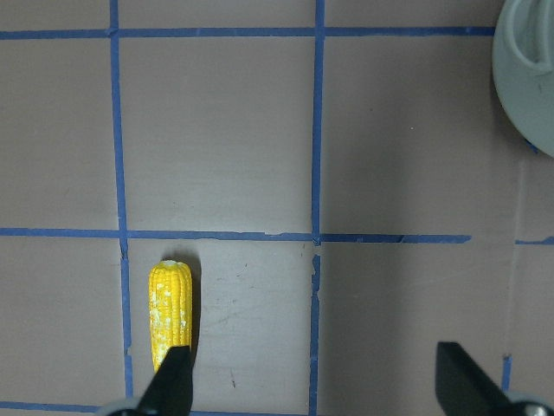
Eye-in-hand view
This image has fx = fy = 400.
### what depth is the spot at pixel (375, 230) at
about 485 mm

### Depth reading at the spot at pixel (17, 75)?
about 479 mm

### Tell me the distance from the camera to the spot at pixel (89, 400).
about 532 mm

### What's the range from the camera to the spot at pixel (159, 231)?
about 498 mm

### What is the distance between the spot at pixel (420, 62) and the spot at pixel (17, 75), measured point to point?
about 475 mm

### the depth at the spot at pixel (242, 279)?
about 501 mm

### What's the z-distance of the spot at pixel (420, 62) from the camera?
about 457 mm

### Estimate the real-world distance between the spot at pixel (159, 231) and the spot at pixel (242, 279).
about 119 mm

